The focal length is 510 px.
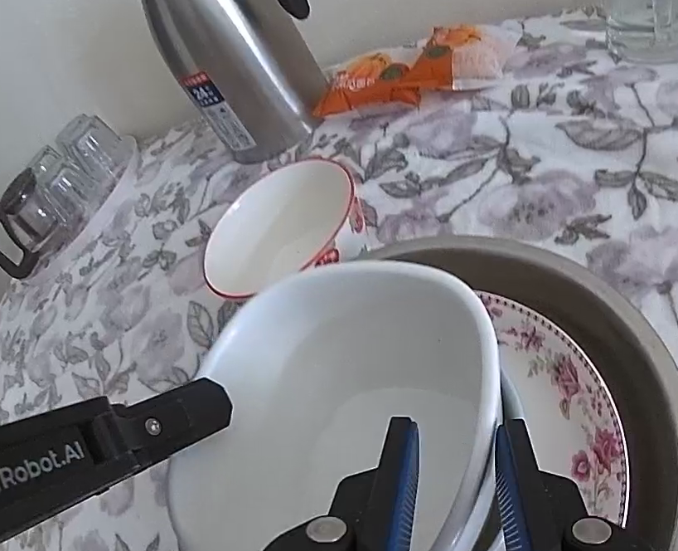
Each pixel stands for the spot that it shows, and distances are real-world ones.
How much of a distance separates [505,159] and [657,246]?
13.3 cm

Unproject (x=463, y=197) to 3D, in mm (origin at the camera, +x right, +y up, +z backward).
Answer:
(85, 54, -342)

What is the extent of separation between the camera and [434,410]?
0.16 metres

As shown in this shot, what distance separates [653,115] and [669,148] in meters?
0.05

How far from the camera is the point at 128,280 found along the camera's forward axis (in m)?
0.50

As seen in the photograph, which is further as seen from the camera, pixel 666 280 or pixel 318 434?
pixel 666 280

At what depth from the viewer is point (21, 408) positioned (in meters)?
0.48

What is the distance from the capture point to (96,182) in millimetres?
633

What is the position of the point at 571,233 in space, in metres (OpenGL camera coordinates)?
(0.138, 0.026, -0.281)

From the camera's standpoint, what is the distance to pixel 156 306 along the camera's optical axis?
440 millimetres

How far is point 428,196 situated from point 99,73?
0.59 metres

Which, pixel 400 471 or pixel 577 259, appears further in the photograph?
pixel 577 259

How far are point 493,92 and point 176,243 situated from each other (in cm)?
32.4

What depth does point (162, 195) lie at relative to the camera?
1.895 ft

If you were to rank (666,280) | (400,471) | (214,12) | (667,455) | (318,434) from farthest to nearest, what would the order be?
(214,12)
(666,280)
(318,434)
(667,455)
(400,471)

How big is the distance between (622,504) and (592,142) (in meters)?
0.25

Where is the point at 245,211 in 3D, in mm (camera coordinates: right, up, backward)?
(-69, 46, -367)

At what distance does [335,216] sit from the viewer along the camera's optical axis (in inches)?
14.21

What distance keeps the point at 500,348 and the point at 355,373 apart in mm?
74

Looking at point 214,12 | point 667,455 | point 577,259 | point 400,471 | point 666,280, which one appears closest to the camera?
point 400,471

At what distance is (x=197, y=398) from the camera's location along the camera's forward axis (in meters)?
0.16

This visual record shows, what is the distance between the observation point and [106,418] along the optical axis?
106 mm

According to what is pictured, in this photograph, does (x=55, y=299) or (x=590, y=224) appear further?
(x=55, y=299)
